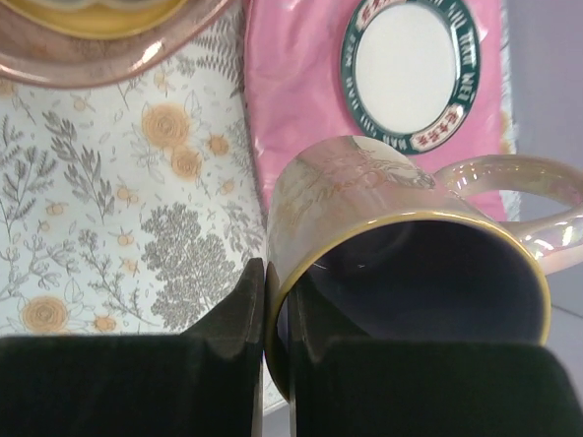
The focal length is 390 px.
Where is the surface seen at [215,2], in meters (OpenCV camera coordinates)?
(-0.049, -0.138, 0.244)

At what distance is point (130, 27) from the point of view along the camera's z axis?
331 mm

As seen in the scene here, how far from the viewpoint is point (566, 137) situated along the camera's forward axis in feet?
1.702

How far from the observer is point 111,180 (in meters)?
0.369

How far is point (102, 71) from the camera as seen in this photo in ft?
0.689

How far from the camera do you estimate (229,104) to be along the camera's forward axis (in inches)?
15.66

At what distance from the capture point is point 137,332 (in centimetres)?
41.2

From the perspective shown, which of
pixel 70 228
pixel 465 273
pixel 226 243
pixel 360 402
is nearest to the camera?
pixel 360 402

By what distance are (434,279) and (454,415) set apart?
144 millimetres

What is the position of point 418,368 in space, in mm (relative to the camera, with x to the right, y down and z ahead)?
(10, 12, 32)

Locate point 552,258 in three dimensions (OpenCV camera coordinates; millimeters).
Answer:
(86, 13, 128)

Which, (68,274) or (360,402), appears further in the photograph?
(68,274)

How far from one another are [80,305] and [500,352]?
1.399 ft

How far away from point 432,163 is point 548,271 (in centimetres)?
40.1

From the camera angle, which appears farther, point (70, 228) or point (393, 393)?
point (70, 228)

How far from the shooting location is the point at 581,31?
465 millimetres

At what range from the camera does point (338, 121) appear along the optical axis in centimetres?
44.3

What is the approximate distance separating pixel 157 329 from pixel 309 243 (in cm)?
36.4

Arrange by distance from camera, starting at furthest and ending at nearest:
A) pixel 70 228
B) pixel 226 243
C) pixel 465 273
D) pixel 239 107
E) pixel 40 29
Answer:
pixel 226 243 > pixel 239 107 > pixel 70 228 > pixel 40 29 > pixel 465 273

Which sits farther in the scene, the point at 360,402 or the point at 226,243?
the point at 226,243

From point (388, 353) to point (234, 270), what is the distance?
1.366 feet

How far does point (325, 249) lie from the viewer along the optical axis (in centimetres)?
10.2

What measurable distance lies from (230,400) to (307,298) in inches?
1.96
